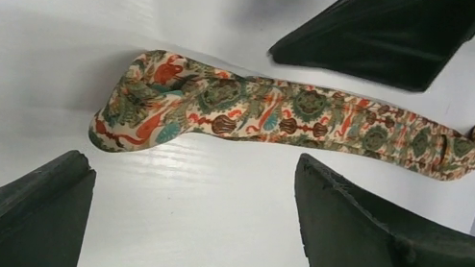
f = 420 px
distance from fingertips to the fabric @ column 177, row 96? Answer in a sentence.
Answer:
The separation between the fingertips and the fabric measures 51 millimetres.
